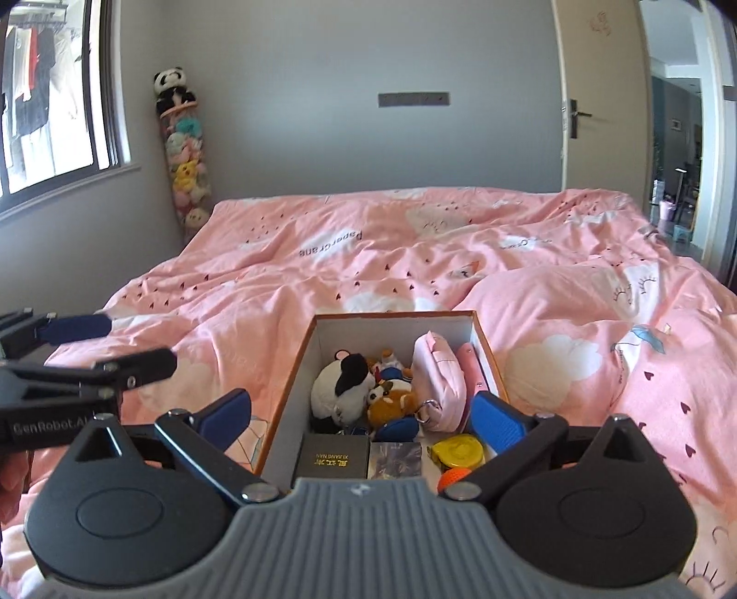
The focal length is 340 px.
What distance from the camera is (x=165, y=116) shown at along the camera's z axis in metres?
1.708

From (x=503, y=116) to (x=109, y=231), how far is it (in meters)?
2.368

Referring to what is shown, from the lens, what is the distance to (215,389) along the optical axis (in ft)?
1.426

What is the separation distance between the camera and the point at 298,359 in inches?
15.00

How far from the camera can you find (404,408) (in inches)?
14.93

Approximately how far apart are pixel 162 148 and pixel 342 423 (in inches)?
89.60

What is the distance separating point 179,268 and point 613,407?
3.207 feet

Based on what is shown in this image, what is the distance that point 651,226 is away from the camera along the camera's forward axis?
2.688 ft

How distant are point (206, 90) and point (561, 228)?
7.300 ft

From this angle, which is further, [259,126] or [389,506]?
[259,126]

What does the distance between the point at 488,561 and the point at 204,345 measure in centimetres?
51.8

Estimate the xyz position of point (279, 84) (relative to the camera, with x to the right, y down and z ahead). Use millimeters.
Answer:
(-514, -1419, 1792)

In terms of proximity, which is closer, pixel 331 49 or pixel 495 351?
pixel 495 351

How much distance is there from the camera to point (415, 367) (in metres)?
0.444

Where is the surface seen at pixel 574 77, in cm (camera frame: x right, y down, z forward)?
(129.2, -141.7, 144.1)

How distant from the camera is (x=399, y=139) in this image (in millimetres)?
1930

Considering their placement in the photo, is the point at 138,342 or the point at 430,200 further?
the point at 430,200

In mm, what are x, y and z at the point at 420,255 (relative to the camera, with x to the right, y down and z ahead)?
(138, -131, 795)

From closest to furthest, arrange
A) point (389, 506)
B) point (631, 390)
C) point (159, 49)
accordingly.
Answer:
point (389, 506)
point (631, 390)
point (159, 49)

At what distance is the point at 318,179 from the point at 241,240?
1.172 m

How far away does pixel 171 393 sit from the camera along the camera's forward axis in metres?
0.395

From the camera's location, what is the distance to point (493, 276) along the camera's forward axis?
60.9cm

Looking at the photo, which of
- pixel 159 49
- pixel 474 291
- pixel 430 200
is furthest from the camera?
pixel 159 49
